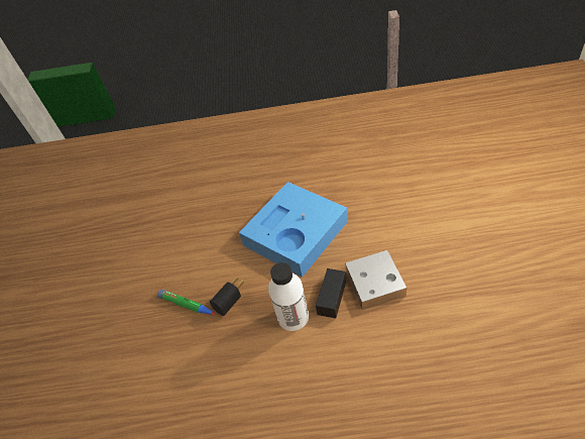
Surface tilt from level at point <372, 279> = 1°
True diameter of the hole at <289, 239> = 5.2 cm
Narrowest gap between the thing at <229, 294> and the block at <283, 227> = 6.8 cm
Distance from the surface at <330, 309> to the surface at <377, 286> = 8.6 cm
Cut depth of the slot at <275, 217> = 0.8 cm
